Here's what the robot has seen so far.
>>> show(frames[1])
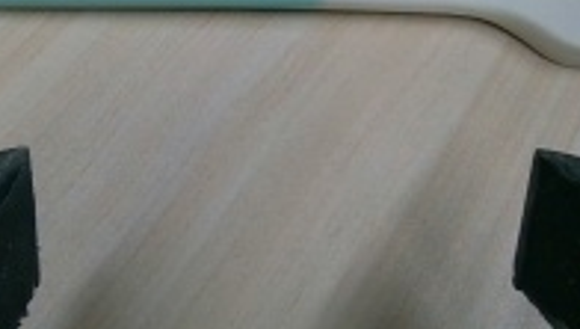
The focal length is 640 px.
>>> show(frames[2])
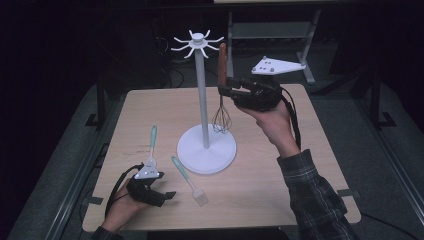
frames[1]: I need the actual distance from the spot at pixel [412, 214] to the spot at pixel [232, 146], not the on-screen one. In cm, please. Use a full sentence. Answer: Taking depth into account, the spot at pixel [412, 214] and the spot at pixel [232, 146] are 3.8 centimeters apart.
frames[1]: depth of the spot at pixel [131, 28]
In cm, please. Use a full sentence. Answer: The spot at pixel [131, 28] has a depth from the camera of 14.0 centimeters.
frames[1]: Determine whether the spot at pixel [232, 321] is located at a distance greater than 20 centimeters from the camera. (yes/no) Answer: no
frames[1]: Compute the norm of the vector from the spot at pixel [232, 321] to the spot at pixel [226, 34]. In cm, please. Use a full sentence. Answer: The distance separating the spot at pixel [232, 321] and the spot at pixel [226, 34] is roughly 6.3 centimeters.
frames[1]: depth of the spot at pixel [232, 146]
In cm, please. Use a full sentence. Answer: The picture puts the spot at pixel [232, 146] at a depth of 13.2 centimeters.
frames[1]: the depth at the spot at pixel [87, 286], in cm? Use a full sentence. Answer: From the lens, the spot at pixel [87, 286] is about 11.6 centimeters away.
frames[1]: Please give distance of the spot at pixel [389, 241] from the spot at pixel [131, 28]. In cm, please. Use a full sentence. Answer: Going straight from the spot at pixel [389, 241] to the spot at pixel [131, 28] covers 7.2 centimeters.
